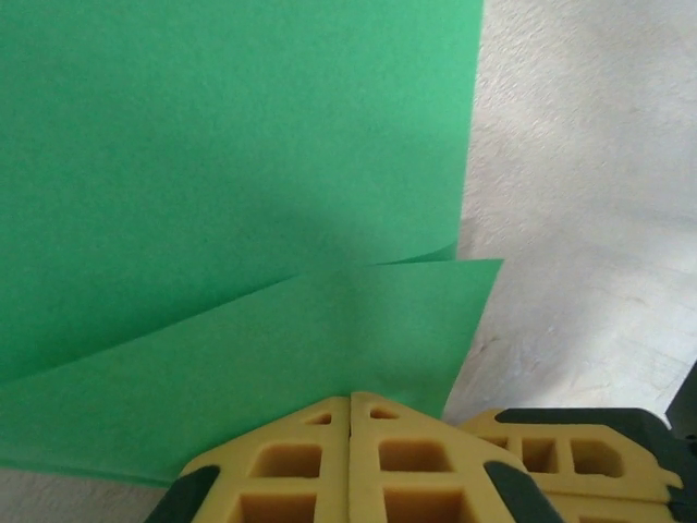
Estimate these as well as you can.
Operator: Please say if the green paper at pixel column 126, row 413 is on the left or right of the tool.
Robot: Left
